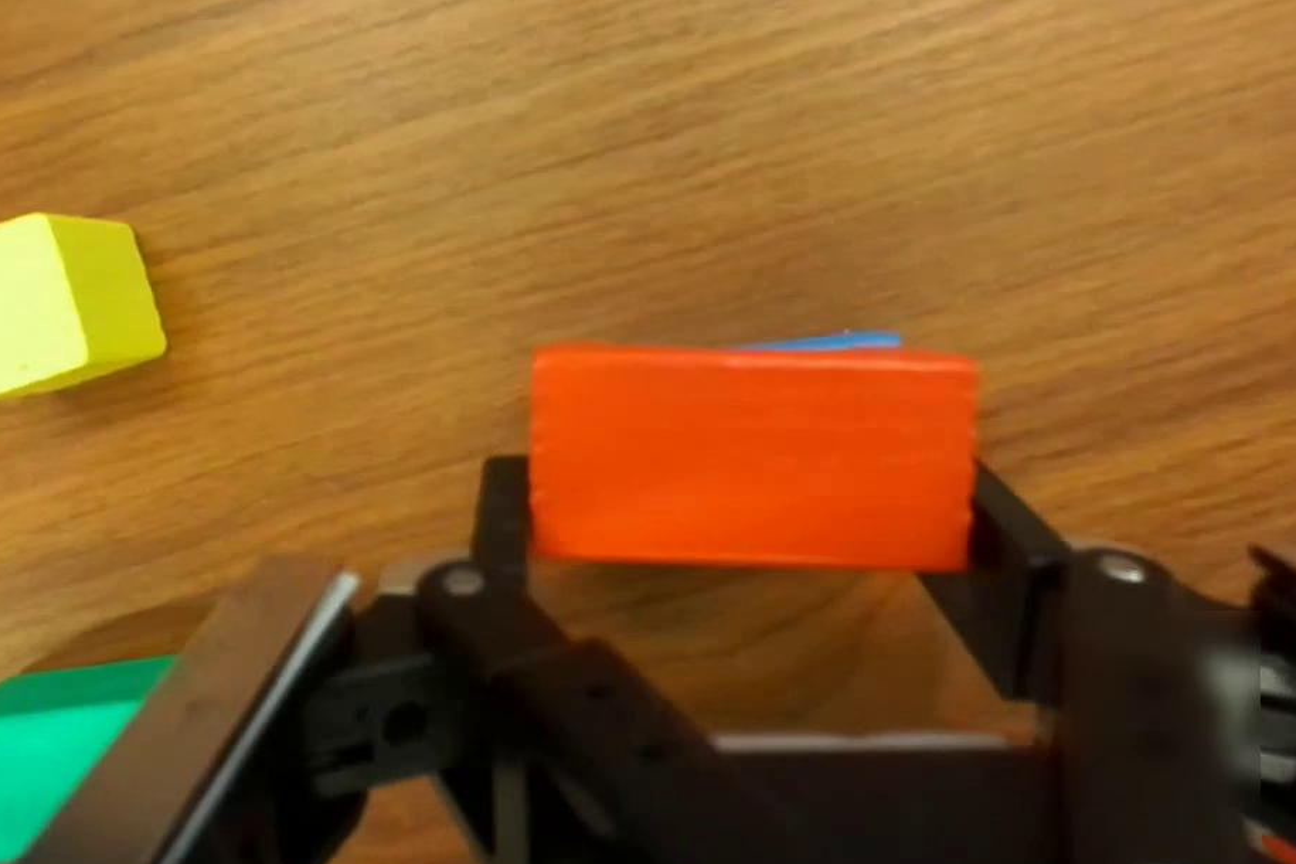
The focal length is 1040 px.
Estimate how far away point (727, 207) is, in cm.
19.4
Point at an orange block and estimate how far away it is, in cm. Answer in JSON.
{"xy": [754, 458], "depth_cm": 14.8}
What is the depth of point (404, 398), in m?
0.207
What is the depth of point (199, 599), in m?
0.217
